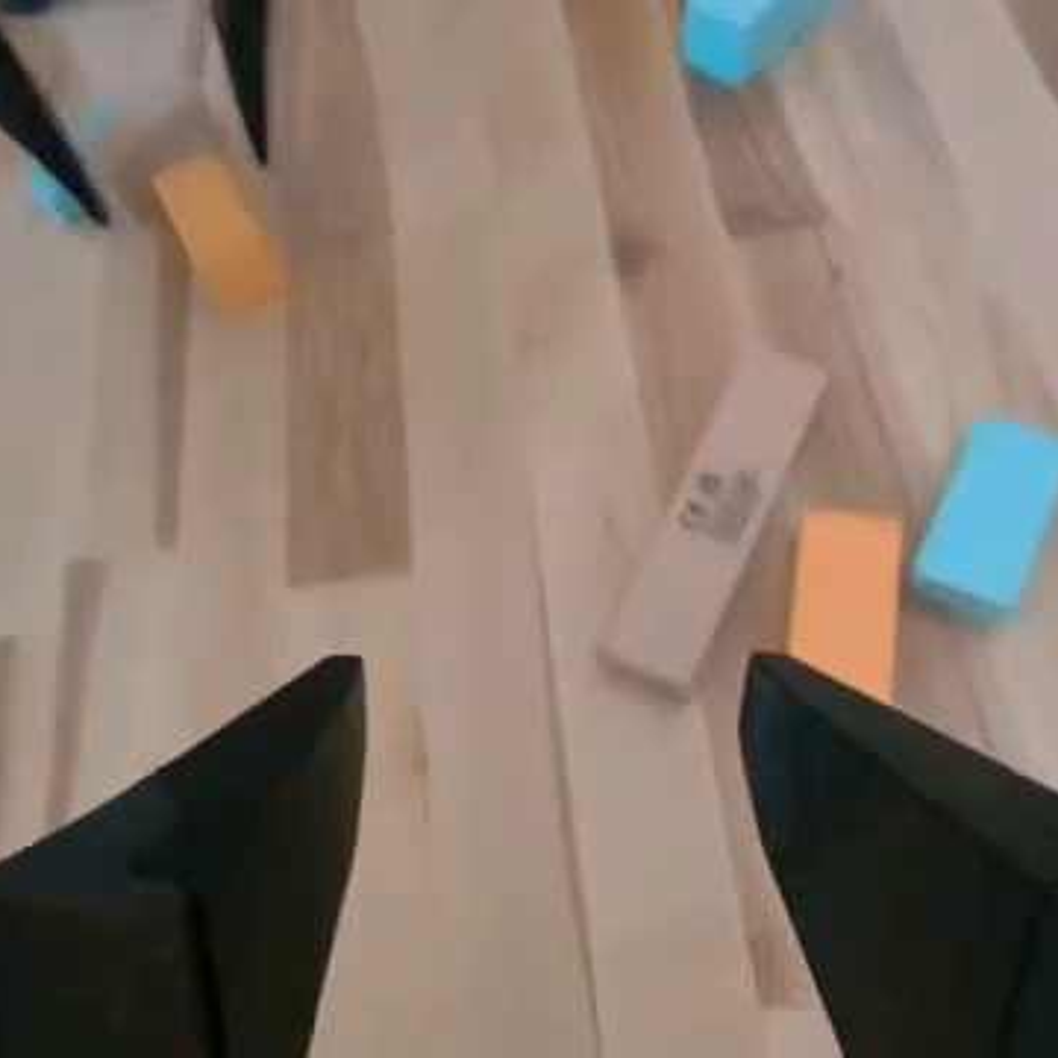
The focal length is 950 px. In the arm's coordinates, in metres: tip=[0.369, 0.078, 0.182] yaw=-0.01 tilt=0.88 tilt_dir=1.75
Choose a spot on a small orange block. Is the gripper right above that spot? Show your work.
Small orange block: at (198, 189)
Spot straight below the gripper: (652, 911)
Error right in the picture ≈ -0.157 m
Error up in the picture ≈ 0.275 m
Picture right, in the arm's axes = (cos(yaw), sin(yaw)) = (cos(-0.01), sin(-0.01)) = (1.000, -0.010)
Picture up, in the arm's axes = (-sin(yaw), cos(yaw)) = (0.010, 1.000)
Move = error right * picture right + error up * picture up = -0.157 * (1.000, -0.010) + 0.275 * (0.010, 1.000) = (-0.154, 0.277) m
Goal = tip + move = (0.369, 0.078) + (-0.154, 0.277) = (0.215, 0.355) m
Distance to move = sqrt((-0.154)^2 + 0.277^2) = 0.317 m
Lined up (within 0.02 m)? 0.317 >= 0.02, so no
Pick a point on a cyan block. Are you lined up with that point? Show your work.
Cyan block: at (974, 562)
Spot straight below the gripper: (652, 911)
Error right in the picture ≈ 0.103 m
Error up in the picture ≈ 0.093 m
Picture right, in the arm's axes = (cos(yaw), sin(yaw)) = (cos(-0.01), sin(-0.01)) = (1.000, -0.010)
Picture up, in the arm's axes = (-sin(yaw), cos(yaw)) = (0.010, 1.000)
Move = error right * picture right + error up * picture up = 0.103 * (1.000, -0.010) + 0.093 * (0.010, 1.000) = (0.104, 0.092) m
Goal = tip + move = (0.369, 0.078) + (0.104, 0.092) = (0.473, 0.170) m
Distance to move = sqrt(0.104^2 + 0.092^2) = 0.139 m
Lined up (within 0.02 m)? 0.139 >= 0.02, so no
